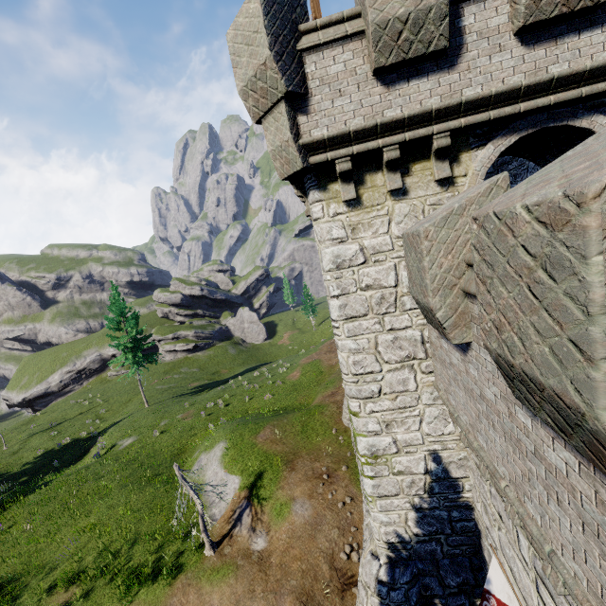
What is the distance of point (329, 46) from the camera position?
595 centimetres

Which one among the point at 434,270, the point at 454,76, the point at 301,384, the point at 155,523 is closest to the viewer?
the point at 434,270

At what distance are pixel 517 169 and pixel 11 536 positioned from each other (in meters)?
32.2

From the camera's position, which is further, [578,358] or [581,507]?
[581,507]

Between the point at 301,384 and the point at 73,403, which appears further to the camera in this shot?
the point at 73,403

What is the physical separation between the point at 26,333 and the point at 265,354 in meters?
56.1

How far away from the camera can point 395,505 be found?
8086 millimetres

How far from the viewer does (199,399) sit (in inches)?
1356

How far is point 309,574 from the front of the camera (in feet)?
38.2

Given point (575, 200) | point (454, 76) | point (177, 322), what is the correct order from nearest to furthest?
point (575, 200), point (454, 76), point (177, 322)

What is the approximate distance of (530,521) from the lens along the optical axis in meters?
3.61

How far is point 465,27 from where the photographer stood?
5.63 meters

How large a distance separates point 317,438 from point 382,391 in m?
10.6

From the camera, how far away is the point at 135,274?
7988 centimetres

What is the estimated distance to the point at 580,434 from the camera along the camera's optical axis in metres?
1.90

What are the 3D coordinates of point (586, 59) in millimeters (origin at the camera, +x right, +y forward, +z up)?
(5140, 5492, 4419)

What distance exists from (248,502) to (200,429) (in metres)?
13.1

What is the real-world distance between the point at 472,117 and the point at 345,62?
2731mm

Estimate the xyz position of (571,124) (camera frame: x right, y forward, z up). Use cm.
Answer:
(535, 604, 356)

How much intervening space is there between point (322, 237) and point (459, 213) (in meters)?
3.44

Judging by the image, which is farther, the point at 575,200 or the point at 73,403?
the point at 73,403

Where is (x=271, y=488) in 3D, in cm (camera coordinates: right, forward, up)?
(-158, 1511, -923)

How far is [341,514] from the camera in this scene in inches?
520
